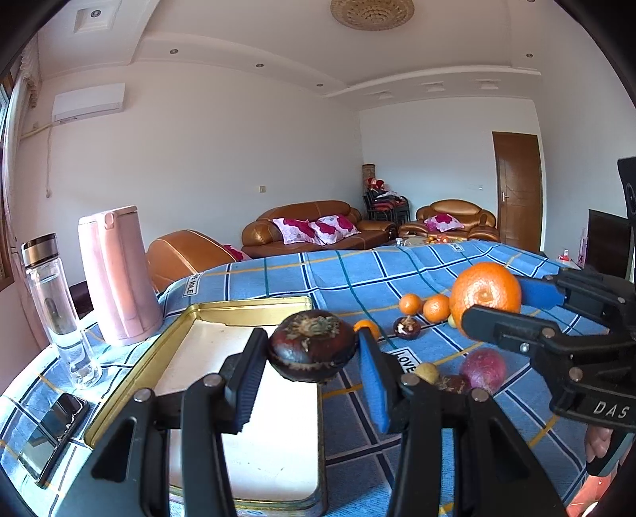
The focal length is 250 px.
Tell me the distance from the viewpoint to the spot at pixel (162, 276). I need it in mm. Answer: 1431 millimeters
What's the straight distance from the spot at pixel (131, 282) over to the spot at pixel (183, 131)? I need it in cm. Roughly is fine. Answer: 250 centimeters
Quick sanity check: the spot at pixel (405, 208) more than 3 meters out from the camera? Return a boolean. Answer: true
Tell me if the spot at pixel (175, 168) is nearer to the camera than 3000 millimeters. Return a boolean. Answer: true
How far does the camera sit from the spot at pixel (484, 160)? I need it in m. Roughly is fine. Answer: 2.99 meters
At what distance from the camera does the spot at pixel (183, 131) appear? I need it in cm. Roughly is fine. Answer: 200 centimeters
